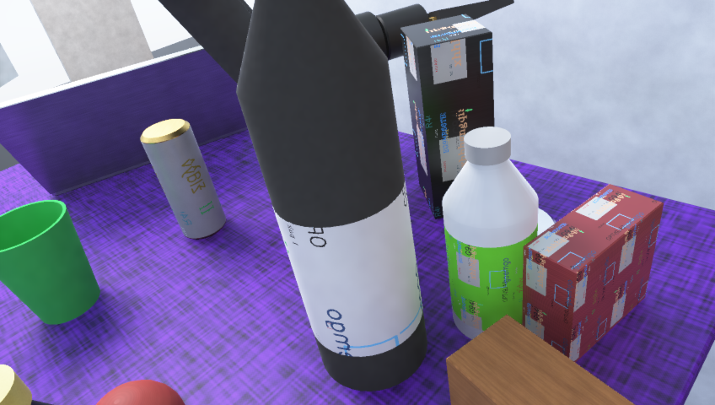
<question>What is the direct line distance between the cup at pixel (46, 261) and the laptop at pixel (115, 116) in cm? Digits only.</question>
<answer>27.7</answer>
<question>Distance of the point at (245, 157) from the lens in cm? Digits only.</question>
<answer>74.8</answer>
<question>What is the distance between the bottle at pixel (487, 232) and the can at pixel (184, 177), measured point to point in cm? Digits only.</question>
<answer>34.6</answer>
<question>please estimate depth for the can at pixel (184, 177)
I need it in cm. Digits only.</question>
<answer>53.6</answer>
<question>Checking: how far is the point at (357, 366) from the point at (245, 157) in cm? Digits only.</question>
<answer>46.3</answer>
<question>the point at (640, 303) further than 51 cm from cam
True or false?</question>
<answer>false</answer>
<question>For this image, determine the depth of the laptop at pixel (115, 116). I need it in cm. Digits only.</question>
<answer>67.4</answer>
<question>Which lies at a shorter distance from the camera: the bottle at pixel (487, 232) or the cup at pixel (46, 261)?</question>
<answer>bottle</answer>
